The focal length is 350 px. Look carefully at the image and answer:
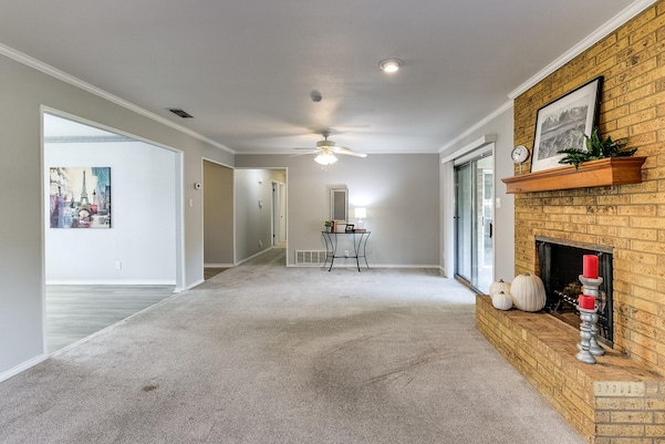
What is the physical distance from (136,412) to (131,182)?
4545 mm

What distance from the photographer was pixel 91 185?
5.74 metres

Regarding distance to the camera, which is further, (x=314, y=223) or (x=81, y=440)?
(x=314, y=223)

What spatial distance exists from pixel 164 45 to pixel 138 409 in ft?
8.02

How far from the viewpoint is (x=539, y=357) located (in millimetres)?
2327

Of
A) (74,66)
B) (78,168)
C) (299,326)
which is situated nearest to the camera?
(74,66)

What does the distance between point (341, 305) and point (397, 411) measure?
2361 millimetres

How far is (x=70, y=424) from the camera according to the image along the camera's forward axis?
6.66 feet

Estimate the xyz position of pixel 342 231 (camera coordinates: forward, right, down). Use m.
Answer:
(7.11, 0.20, 0.20)

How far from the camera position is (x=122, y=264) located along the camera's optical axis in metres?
5.77

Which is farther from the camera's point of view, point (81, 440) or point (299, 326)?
point (299, 326)

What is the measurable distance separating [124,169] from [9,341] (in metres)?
3.72

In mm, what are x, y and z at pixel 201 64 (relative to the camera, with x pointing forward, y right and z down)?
(2836, -1061, -1277)

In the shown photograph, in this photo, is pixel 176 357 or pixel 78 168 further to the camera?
pixel 78 168

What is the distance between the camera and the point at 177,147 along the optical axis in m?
5.07

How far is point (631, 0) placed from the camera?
6.39ft

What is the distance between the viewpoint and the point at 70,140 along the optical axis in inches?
223

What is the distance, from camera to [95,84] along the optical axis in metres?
3.30

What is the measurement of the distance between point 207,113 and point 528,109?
11.8 ft

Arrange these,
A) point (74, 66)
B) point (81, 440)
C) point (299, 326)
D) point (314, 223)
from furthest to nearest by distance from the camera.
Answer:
point (314, 223) → point (299, 326) → point (74, 66) → point (81, 440)

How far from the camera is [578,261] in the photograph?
276 centimetres

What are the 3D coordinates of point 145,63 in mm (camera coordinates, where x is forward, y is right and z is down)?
(2823, -1510, -1278)

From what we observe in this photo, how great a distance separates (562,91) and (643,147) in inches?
39.7
